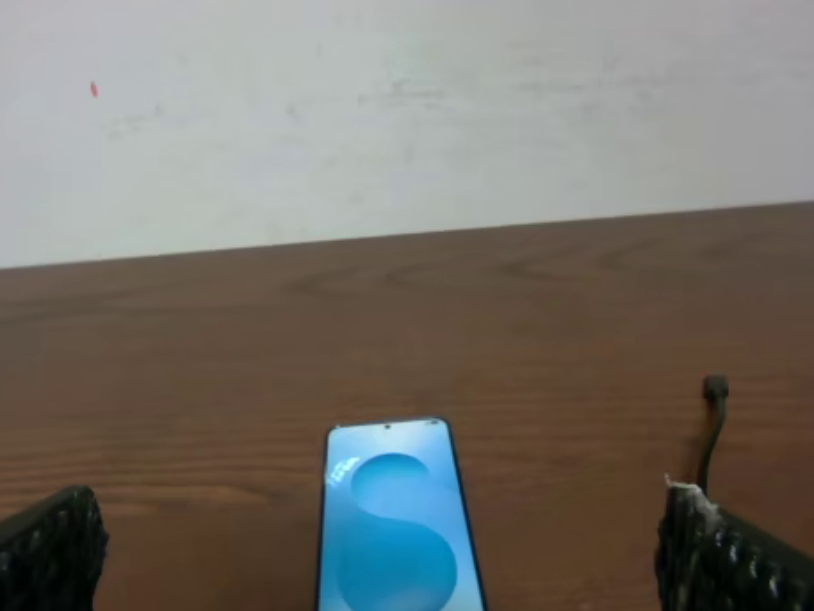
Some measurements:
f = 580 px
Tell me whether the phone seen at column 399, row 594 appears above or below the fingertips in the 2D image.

below

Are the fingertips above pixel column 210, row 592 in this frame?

yes

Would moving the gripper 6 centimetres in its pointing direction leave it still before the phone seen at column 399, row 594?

yes

